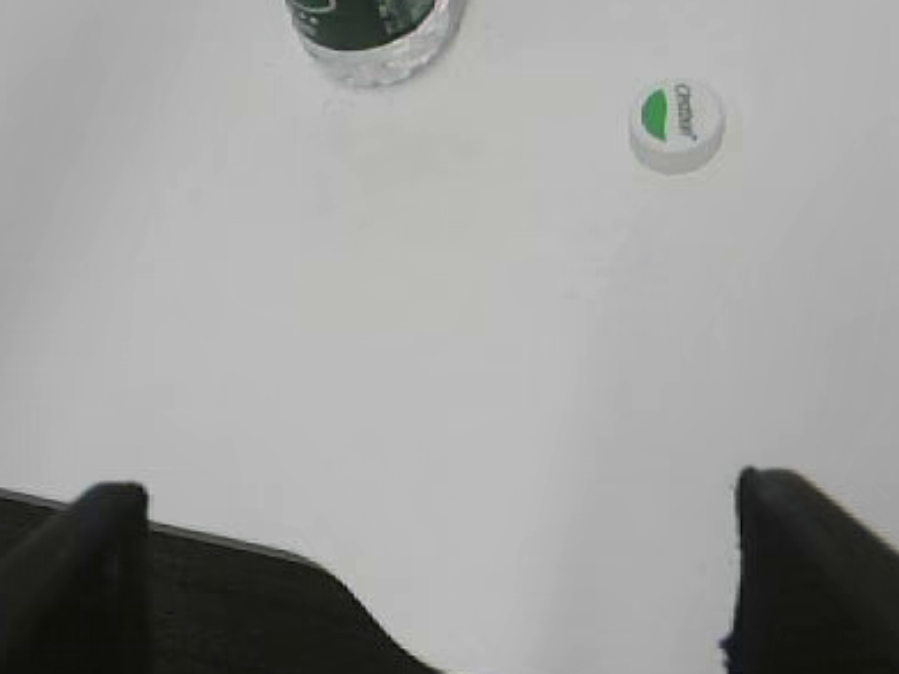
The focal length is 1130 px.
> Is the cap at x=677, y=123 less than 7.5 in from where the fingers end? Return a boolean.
False
